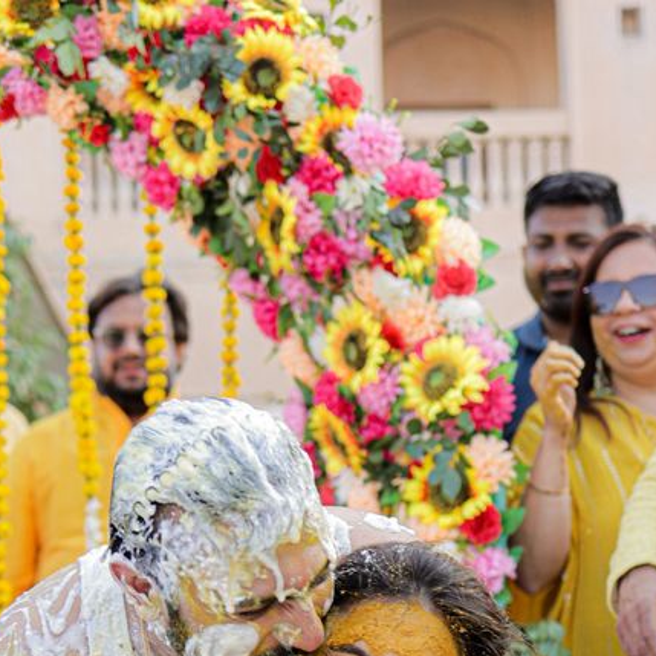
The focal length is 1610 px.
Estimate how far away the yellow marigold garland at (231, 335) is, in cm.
417.6
